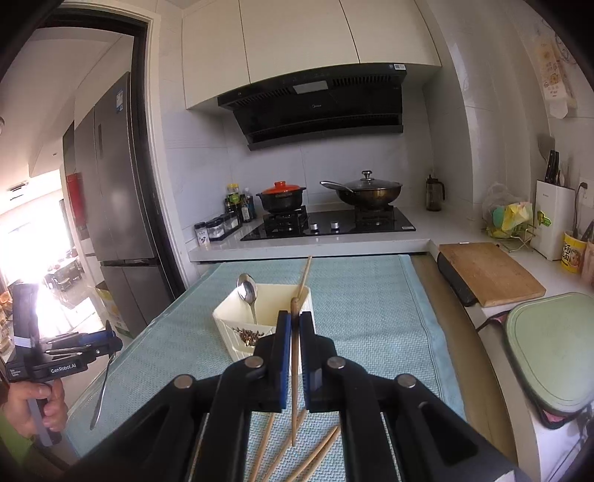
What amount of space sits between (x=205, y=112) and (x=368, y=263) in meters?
1.216

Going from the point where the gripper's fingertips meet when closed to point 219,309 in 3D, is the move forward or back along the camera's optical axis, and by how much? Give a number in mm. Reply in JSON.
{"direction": "forward", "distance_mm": 283}

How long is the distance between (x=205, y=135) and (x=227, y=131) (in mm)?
237

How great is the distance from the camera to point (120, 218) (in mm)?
1002

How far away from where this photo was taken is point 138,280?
1.143m

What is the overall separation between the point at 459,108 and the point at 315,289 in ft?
3.055

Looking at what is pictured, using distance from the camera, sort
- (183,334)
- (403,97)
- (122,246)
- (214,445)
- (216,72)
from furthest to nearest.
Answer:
1. (122,246)
2. (403,97)
3. (216,72)
4. (183,334)
5. (214,445)

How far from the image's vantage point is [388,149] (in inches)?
44.17

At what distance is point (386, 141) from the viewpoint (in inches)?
43.51

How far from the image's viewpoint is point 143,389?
354 millimetres

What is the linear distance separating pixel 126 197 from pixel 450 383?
4.635 ft

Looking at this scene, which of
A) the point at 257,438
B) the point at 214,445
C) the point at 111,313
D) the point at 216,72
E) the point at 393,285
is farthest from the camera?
the point at 111,313

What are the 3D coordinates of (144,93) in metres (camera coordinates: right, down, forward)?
(-0.670, -0.737, 0.661)

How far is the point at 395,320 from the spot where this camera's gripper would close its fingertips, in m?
0.429

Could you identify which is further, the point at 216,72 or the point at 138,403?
the point at 216,72

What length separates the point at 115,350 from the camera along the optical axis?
206 millimetres

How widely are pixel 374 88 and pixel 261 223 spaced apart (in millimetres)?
954

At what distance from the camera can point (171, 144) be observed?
86.8cm

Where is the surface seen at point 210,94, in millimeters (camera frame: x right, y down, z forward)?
(-412, -808, 870)

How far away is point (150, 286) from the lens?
1.121 m

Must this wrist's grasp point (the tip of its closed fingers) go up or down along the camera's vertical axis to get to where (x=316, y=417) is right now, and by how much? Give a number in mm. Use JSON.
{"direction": "down", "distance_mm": 216}

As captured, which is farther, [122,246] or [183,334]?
[122,246]

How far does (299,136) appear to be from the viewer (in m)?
1.141

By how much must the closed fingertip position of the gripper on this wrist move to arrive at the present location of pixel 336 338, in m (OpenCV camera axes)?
(0.089, 0.137, 0.327)

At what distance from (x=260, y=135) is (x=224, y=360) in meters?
1.182

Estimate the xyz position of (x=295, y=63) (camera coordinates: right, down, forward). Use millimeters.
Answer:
(10, -847, 735)
